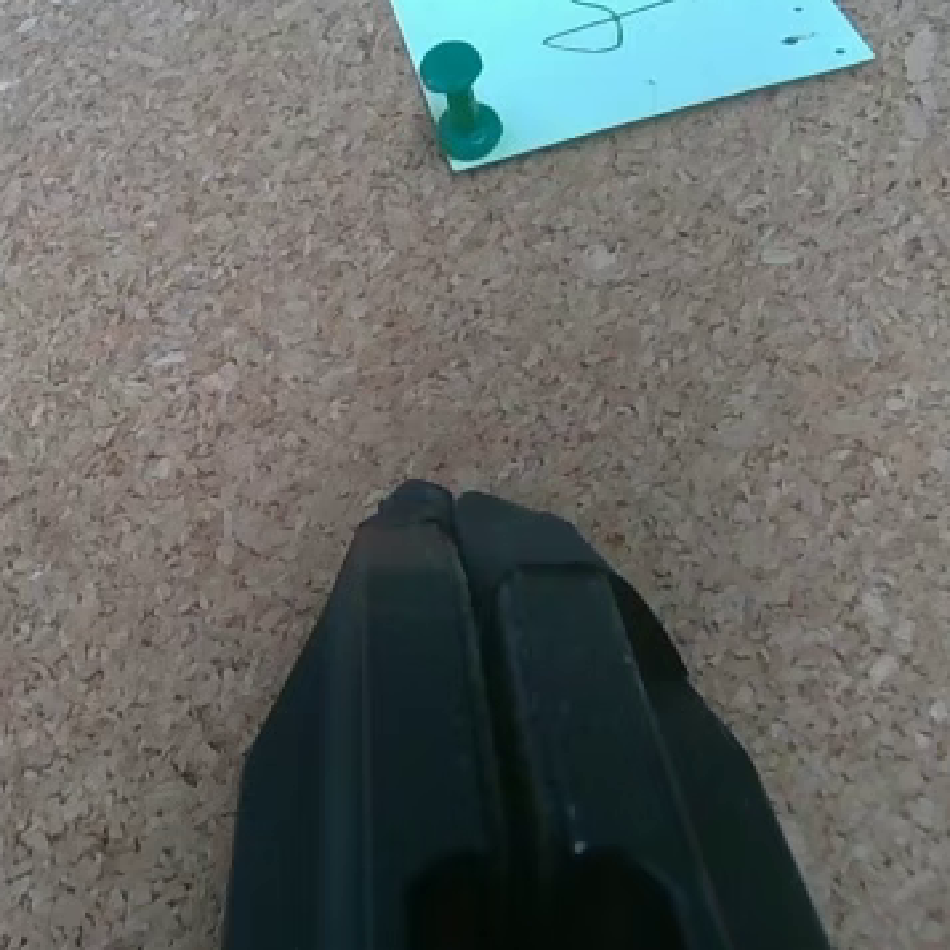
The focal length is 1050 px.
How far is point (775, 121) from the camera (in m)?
0.121
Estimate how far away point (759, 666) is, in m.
0.096
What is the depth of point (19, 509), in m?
0.114
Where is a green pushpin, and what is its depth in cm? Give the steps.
Location: (472, 129)
Opposite edges: (442, 42), (478, 157)
Apparent size = √((478 − 442)² + (157 − 42)²) = 121 px
True size ≈ 1.4 cm
Distance from the camera = focal length × true size ÷ apparent size = 1050 × 1.4 ÷ 121 = 12.1 cm
